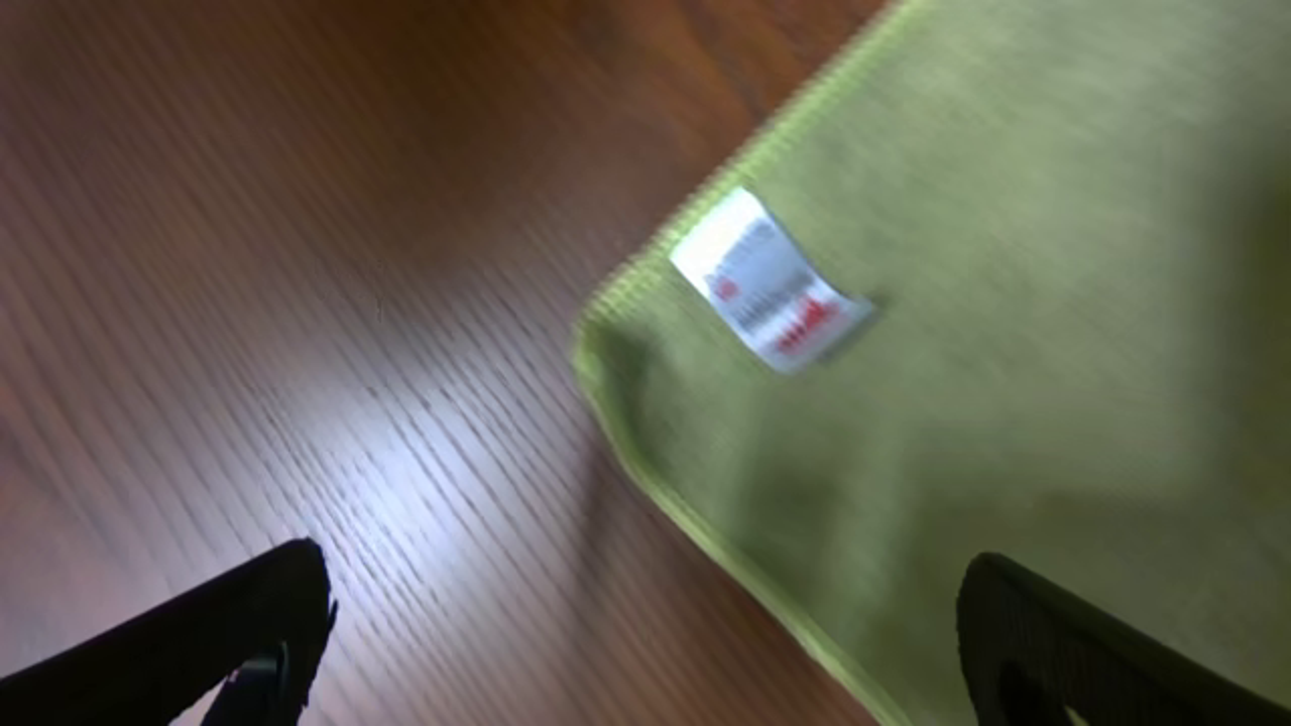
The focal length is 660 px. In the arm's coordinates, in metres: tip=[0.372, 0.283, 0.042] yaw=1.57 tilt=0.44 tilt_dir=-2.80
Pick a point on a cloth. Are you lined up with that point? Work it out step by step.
Cloth: at (1019, 172)
Where the gripper would land: (675, 514)
Error right in the picture: about 0.068 m
Error up in the picture: about 0.072 m
Picture right, in the arm's axes = (cos(yaw), sin(yaw)) = (cos(1.57), sin(1.57)) = (0.001, 1.000)
Picture up, in the arm's axes = (-sin(yaw), cos(yaw)) = (-1.000, 0.001)
Move = error right * picture right + error up * picture up = 0.068 * (0.001, 1.000) + 0.072 * (-1.000, 0.001) = (-0.072, 0.068) m
Goal = tip + move = (0.372, 0.283) + (-0.072, 0.068) = (0.300, 0.351) m
Distance to move = sqrt((-0.072)^2 + 0.068^2) = 0.099 m
Lined up (within 0.02 m)? 0.099 >= 0.02, so no
